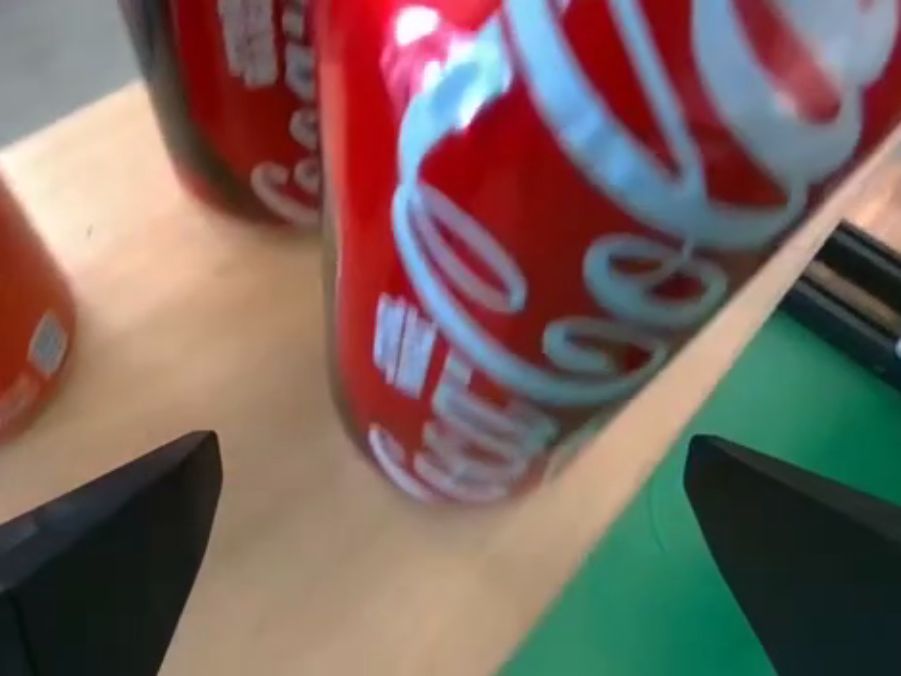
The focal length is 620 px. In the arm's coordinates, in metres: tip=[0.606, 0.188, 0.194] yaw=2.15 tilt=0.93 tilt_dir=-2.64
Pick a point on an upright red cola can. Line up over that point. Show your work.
Upright red cola can: pixel (586, 231)
Going straight down, the gripper lands at: (457, 460)
Gap right in the picture ≈ 0.004 m
Gap up in the picture ≈ 0.003 m
Picture right, in the arm's axes = (cos(yaw), sin(yaw)) = (cos(2.15), sin(2.15)) = (-0.547, 0.837)
Picture up, in the arm's axes = (-sin(yaw), cos(yaw)) = (-0.837, -0.547)
Move = gap right * picture right + gap up * picture up = 0.004 * (-0.547, 0.837) + 0.003 * (-0.837, -0.547) = (-0.005, 0.002) m
Goal = tip + move = (0.606, 0.188) + (-0.005, 0.002) = (0.601, 0.190) m
Distance to move = sqrt((-0.005)^2 + 0.002^2) = 0.005 m
Already lined up (within 0.02 m)? 0.005 < 0.02, so yes
